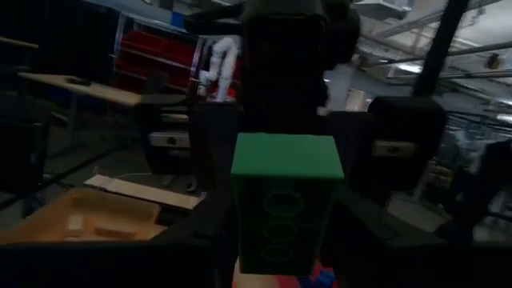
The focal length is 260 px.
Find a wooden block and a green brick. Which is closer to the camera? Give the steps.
Wooden block: pixel (122, 231), depth ≈ 53.9 cm
Green brick: pixel (286, 171), depth ≈ 7.5 cm
Depths: 7.5 < 53.9
Answer: green brick
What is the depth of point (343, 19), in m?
0.152
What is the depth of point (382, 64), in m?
4.297
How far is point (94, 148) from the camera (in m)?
3.019
